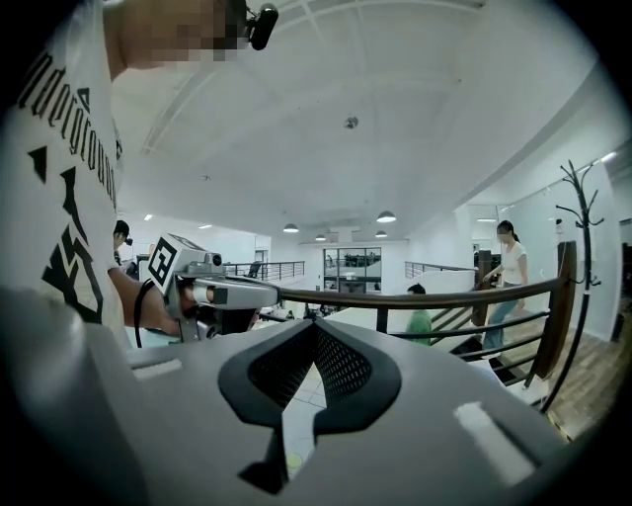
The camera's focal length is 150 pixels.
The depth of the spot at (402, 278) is 6.5 m.
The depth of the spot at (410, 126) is 2.0 m.
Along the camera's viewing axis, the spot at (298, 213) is 5.7 m out.
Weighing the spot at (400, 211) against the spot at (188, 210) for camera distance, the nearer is the spot at (188, 210).
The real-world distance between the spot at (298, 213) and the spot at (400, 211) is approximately 4.0 m.
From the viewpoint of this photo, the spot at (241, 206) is 4.2 m away.
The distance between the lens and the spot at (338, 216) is 6.1 m.
